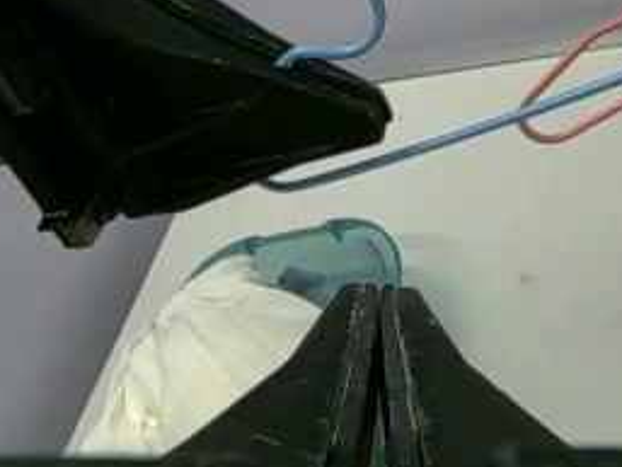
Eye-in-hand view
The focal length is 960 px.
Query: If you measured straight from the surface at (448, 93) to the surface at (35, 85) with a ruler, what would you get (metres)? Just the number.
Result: 0.766
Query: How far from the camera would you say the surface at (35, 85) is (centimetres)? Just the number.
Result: 27.1
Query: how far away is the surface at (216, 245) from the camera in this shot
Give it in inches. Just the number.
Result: 41.9
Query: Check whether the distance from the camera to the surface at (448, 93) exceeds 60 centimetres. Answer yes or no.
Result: Yes
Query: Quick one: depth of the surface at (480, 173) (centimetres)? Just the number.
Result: 90.4
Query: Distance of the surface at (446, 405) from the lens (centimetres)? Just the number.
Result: 9.3
